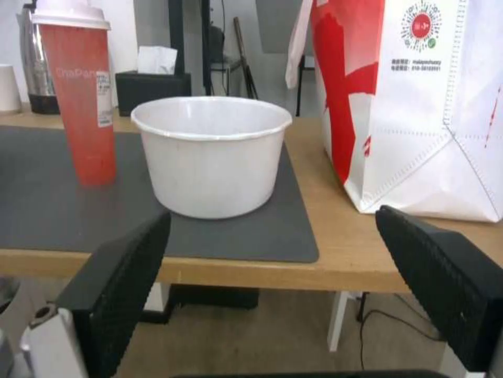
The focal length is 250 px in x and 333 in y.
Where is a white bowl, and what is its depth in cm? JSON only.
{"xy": [211, 154], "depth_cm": 29.0}
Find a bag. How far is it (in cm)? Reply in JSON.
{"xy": [419, 105], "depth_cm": 33.1}
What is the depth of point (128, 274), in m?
0.083
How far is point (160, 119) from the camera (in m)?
0.430
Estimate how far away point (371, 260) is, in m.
0.292
